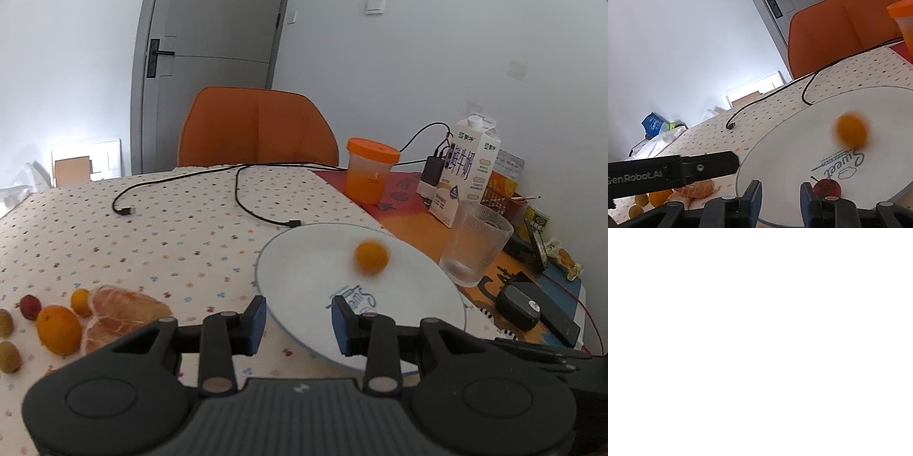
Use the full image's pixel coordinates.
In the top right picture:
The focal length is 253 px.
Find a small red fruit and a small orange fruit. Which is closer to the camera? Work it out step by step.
Small red fruit: at (827, 188), depth ≈ 19.9 cm
Small orange fruit: at (852, 128), depth ≈ 25.0 cm
Compare the depths: 19.9 < 25.0
Closer to the camera: small red fruit
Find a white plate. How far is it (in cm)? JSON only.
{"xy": [793, 167], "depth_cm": 27.8}
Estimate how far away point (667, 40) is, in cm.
177.3
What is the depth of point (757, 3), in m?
1.625
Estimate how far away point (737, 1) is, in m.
1.636
